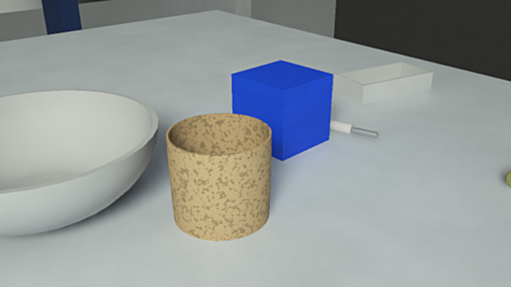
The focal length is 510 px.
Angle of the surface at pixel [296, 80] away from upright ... 90 deg
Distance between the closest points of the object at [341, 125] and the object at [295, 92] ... 8 millimetres
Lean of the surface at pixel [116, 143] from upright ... 44 deg
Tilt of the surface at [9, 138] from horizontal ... 53 deg
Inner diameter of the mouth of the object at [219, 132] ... 47 millimetres
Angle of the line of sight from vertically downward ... 65 deg
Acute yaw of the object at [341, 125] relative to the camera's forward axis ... 58 deg
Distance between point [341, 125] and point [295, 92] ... 59 millimetres
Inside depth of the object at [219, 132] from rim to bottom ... 36 millimetres
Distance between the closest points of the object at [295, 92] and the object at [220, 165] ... 42 millimetres
